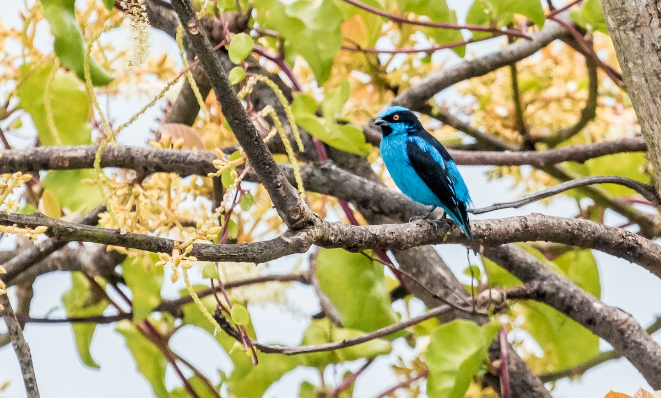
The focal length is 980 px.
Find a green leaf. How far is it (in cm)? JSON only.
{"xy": [552, 321], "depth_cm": 62.4}
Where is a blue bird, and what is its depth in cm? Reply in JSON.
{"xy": [423, 166], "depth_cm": 60.4}
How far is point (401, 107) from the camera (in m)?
0.65
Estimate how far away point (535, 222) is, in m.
0.52
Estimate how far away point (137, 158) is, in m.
0.55
